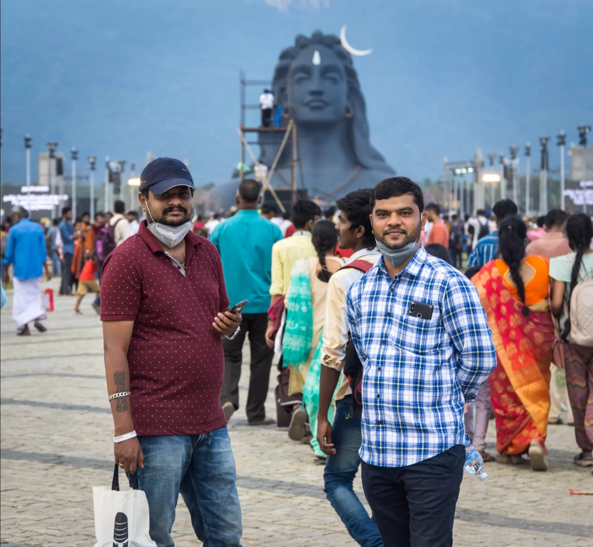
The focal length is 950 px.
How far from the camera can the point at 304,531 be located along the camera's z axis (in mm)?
4883

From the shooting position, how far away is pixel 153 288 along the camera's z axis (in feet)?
10.4

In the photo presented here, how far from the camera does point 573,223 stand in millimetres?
6145

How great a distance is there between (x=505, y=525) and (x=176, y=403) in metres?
2.46

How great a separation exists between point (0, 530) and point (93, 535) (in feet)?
1.63

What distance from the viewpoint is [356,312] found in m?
3.26

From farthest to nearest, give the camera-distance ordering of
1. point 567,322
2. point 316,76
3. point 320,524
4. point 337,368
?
point 316,76
point 567,322
point 320,524
point 337,368

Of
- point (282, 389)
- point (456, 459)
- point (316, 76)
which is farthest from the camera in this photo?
point (316, 76)

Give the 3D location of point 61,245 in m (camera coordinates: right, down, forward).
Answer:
(-5.52, -0.65, 22.44)

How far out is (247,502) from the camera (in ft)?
17.9

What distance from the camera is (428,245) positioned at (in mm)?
6562

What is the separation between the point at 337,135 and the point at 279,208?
26761 millimetres

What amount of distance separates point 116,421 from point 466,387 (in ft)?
3.76

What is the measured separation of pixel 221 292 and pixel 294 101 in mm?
42798

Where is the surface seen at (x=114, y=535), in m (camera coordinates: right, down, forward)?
(-0.56, 0.81, 2.95)

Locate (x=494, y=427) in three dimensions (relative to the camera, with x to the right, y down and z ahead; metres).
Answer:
(1.59, 1.24, 7.68)

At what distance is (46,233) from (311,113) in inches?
799

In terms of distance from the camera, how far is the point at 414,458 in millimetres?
3021

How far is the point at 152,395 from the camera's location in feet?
10.4

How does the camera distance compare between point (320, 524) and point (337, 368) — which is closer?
point (337, 368)

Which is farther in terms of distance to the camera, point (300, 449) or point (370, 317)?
point (300, 449)

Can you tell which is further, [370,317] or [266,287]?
[266,287]

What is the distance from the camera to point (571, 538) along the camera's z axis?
15.4ft
